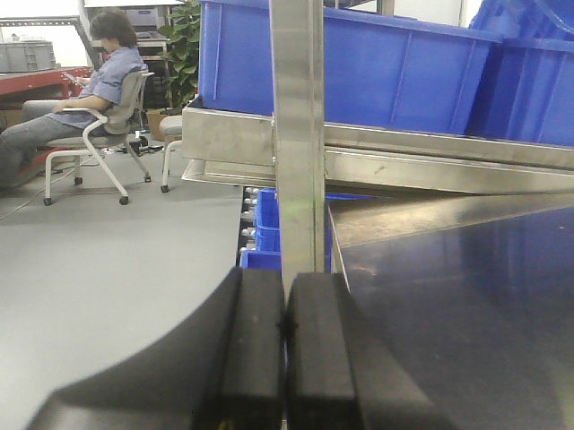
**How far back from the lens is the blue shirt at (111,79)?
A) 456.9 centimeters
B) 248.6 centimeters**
B) 248.6 centimeters

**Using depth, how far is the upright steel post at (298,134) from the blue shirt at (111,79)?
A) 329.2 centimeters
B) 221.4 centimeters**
B) 221.4 centimeters

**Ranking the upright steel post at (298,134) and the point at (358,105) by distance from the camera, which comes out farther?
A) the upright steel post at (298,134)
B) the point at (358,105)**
B) the point at (358,105)

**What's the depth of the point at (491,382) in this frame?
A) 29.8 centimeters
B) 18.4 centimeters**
A) 29.8 centimeters

